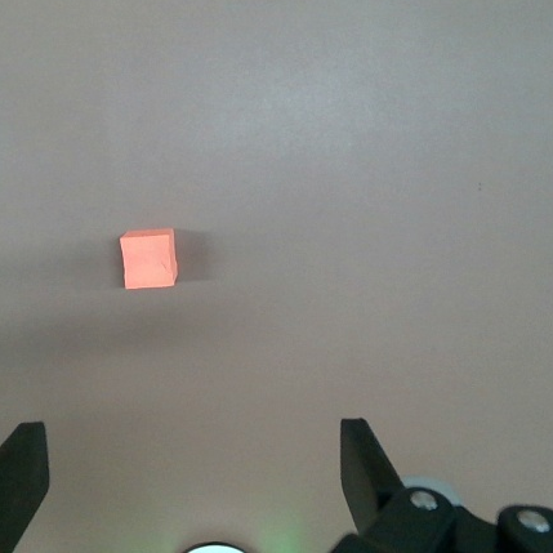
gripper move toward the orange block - Left by 78mm, up by 4mm, forward by 432mm
